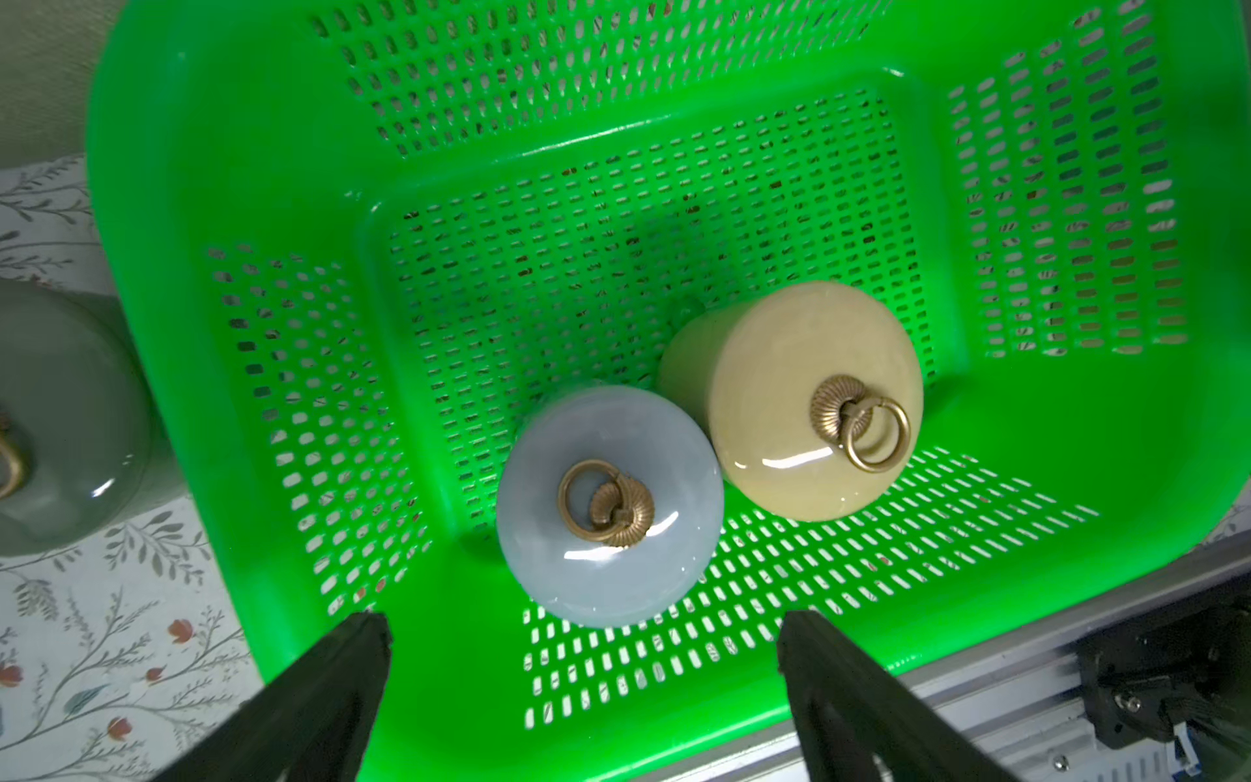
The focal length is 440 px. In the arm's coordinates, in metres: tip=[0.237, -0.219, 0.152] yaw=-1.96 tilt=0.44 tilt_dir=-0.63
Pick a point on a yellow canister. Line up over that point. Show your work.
Yellow canister: pixel (766, 420)
Spot straight below the gripper: (585, 549)
Offset right in the picture ≈ 0.062 m
Offset up in the picture ≈ 0.038 m
Picture right, in the arm's axes = (cos(yaw), sin(yaw)) = (cos(-1.96), sin(-1.96)) = (-0.379, -0.925)
Picture up, in the arm's axes = (-sin(yaw), cos(yaw)) = (0.925, -0.379)
Move = offset right × picture right + offset up × picture up = 0.062 × (-0.379, -0.925) + 0.038 × (0.925, -0.379) = (0.012, -0.072) m
Goal = tip + move = (0.237, -0.219) + (0.012, -0.072) = (0.249, -0.291) m
Distance to move = √(0.012² + (-0.072)²) = 0.073 m
Lined up already (within 0.02 m)? 0.073 ≥ 0.02, so no
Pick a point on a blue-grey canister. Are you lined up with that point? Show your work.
Blue-grey canister: pixel (576, 575)
Spot straight below the gripper: (585, 549)
Offset right in the picture ≈ -0.003 m
Offset up in the picture ≈ -0.008 m
Picture right, in the arm's axes = (cos(yaw), sin(yaw)) = (cos(-1.96), sin(-1.96)) = (-0.379, -0.925)
Picture up, in the arm's axes = (-sin(yaw), cos(yaw)) = (0.925, -0.379)
Move = offset right × picture right + offset up × picture up = -0.003 × (-0.379, -0.925) + (-0.008) × (0.925, -0.379) = (-0.006, 0.006) m
Goal = tip + move = (0.237, -0.219) + (-0.006, 0.006) = (0.231, -0.213) m
Distance to move = √((-0.006)² + 0.006²) = 0.008 m
Lined up (within 0.02 m)? 0.008 < 0.02, so yes
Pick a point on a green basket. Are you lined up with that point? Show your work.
Green basket: pixel (270, 204)
Spot straight below the gripper: (585, 549)
Offset right in the picture ≈ -0.110 m
Offset up in the picture ≈ 0.110 m
Picture right, in the arm's axes = (cos(yaw), sin(yaw)) = (cos(-1.96), sin(-1.96)) = (-0.379, -0.925)
Picture up, in the arm's axes = (-sin(yaw), cos(yaw)) = (0.925, -0.379)
Move = offset right × picture right + offset up × picture up = -0.110 × (-0.379, -0.925) + 0.110 × (0.925, -0.379) = (0.143, 0.060) m
Goal = tip + move = (0.237, -0.219) + (0.143, 0.060) = (0.380, -0.159) m
Distance to move = √(0.143² + 0.060²) = 0.155 m
Lined up (within 0.02 m)? 0.155 ≥ 0.02, so no
